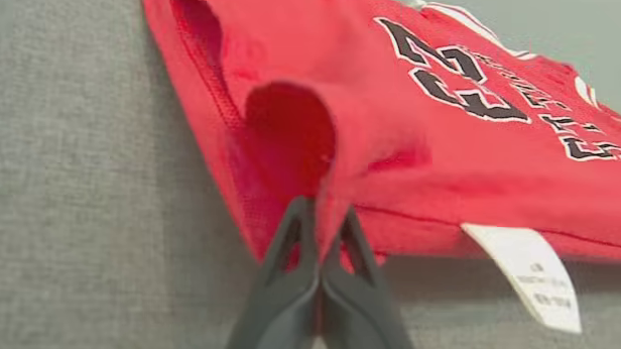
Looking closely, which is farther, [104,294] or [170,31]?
[170,31]

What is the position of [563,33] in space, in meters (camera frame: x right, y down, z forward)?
(0.418, -0.233, 0.822)

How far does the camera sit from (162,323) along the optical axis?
12.1cm

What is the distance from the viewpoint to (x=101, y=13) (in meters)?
0.18

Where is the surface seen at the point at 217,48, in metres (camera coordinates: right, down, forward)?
(-0.033, -0.044, 0.175)

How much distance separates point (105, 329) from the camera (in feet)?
0.37

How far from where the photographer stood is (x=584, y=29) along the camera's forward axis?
2.696 ft

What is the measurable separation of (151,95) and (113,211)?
49 mm

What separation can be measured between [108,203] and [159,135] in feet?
0.10

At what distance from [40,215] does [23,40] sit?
6.4 centimetres

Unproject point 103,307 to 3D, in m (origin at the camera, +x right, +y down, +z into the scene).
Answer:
(-0.050, 0.032, 0.116)

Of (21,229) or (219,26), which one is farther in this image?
(219,26)

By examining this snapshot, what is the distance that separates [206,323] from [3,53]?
101 mm

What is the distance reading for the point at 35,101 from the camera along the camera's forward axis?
14.1cm

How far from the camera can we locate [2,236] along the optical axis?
0.11 m

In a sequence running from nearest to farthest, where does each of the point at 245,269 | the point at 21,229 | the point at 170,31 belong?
the point at 21,229 < the point at 245,269 < the point at 170,31

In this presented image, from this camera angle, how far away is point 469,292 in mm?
183

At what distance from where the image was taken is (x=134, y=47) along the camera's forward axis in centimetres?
17.5

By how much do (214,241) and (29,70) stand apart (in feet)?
0.25

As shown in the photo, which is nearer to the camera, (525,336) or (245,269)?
(245,269)

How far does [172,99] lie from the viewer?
169 mm

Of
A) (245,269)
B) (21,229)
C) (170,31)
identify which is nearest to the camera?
(21,229)
